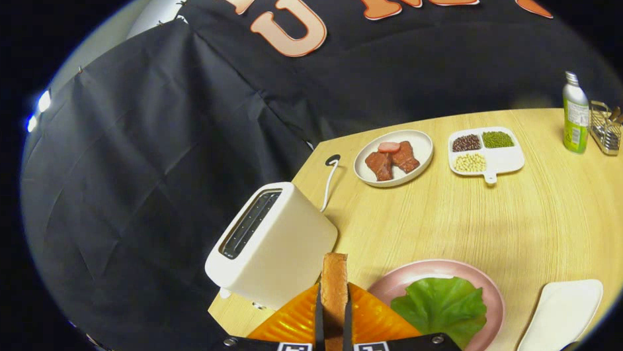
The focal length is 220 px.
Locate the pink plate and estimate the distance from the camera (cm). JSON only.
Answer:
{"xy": [487, 295], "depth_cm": 15.0}

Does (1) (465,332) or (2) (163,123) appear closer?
(1) (465,332)

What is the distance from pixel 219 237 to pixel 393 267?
818mm

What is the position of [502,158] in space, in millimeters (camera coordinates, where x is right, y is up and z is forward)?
(348, 50, 286)

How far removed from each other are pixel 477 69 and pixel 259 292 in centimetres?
78.6

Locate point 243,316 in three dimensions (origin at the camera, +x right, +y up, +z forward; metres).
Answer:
(-0.165, -0.347, 0.365)

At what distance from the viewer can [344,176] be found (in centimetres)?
57.6

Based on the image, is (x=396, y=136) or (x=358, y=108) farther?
(x=358, y=108)

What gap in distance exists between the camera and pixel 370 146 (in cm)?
57.2

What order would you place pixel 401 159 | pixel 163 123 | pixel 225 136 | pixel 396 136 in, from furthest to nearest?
pixel 225 136, pixel 163 123, pixel 396 136, pixel 401 159

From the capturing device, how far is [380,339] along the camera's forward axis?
63 millimetres

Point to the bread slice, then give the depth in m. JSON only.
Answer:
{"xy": [333, 282], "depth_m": 0.117}

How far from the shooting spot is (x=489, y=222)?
0.795 ft

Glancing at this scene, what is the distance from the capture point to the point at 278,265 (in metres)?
0.29

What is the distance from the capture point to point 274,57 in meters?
0.81

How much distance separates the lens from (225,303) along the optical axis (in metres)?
0.43

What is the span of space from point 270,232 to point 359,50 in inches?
26.81

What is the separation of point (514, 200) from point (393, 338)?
0.34m
